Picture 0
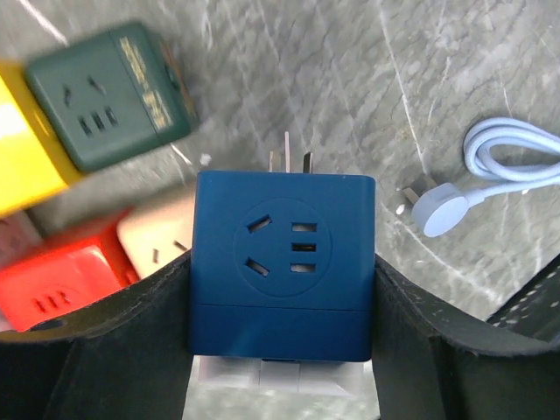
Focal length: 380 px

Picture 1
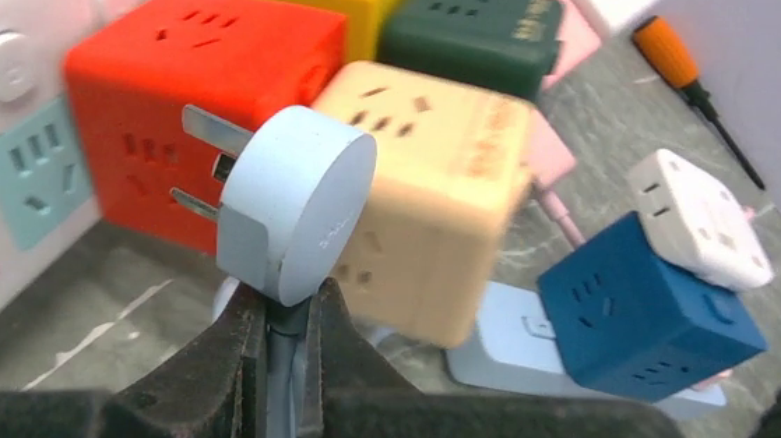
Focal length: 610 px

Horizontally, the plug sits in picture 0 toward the left.
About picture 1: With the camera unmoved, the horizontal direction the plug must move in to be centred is left.
